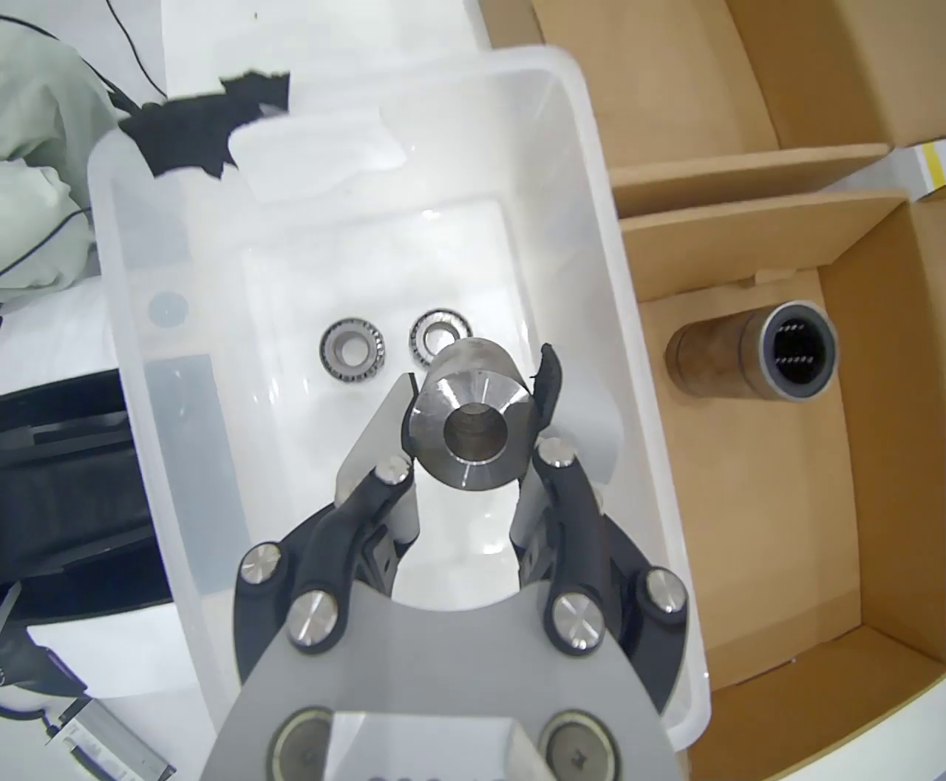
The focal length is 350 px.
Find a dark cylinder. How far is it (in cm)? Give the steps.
Location: (748, 357)
Opposite edges: (749, 399), (753, 309)
Size in the image = √((753 - 749)² + (399 - 309)²) = 90 px
True size ≈ 4.7 cm
Depth = focal length × true size / size in the image = 350 × 4.7 / 90 = 18.3 cm
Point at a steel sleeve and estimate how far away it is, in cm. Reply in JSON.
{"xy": [474, 435], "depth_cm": 10.7}
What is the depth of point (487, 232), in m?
0.23
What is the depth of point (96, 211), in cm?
12.1
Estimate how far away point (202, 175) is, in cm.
15.0
